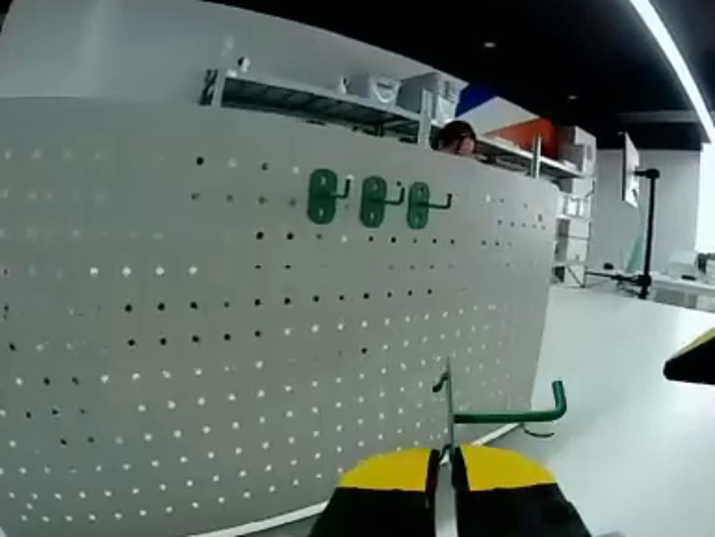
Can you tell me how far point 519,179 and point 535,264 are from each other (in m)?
0.13

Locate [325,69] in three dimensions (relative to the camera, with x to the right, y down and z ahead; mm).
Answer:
(-314, -1580, 2886)

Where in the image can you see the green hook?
[507, 417]

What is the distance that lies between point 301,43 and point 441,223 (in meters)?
2.95

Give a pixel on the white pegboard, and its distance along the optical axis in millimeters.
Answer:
(210, 327), 284 millimeters

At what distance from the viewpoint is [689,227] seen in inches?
153.96

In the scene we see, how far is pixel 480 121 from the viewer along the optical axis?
4.04 m

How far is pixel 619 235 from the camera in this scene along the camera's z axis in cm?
458.0

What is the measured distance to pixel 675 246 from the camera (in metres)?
4.08

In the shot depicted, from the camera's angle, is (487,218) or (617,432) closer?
(487,218)

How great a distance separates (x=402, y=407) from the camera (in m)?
0.40

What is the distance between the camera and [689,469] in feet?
1.11

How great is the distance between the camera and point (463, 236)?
0.41 metres

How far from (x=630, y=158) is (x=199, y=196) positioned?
2.22 metres

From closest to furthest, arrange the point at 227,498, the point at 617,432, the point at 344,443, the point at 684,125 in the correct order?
1. the point at 227,498
2. the point at 344,443
3. the point at 617,432
4. the point at 684,125

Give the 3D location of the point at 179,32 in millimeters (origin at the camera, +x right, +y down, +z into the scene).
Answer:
(-1353, -1606, 2212)

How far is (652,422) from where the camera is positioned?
0.49 m

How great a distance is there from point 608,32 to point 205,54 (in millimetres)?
3287

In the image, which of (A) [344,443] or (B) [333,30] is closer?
(A) [344,443]
